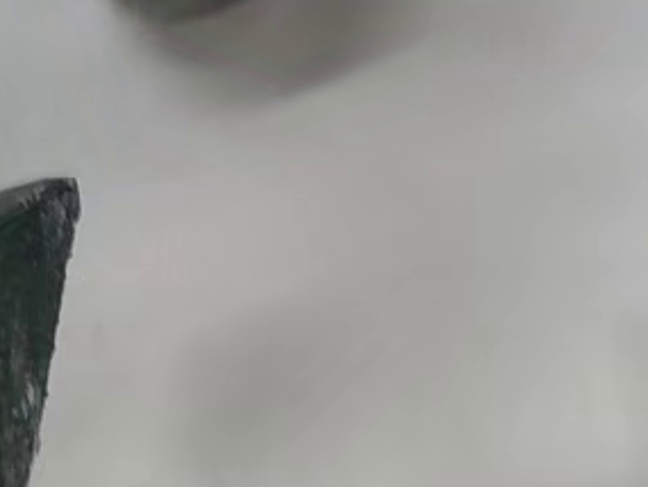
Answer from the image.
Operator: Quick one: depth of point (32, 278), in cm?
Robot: roughly 8.6 centimeters
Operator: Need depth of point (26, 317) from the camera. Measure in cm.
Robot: roughly 8.4 centimeters
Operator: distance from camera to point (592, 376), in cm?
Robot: roughly 12.1 centimeters
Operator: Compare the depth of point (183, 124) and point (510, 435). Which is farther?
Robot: point (183, 124)
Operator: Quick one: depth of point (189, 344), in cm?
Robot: roughly 12.6 centimeters
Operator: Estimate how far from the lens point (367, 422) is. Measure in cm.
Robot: roughly 12.3 centimeters
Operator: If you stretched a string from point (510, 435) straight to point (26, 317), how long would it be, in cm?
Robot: roughly 6.7 centimeters
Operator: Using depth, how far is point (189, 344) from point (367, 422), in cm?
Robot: roughly 2.7 centimeters
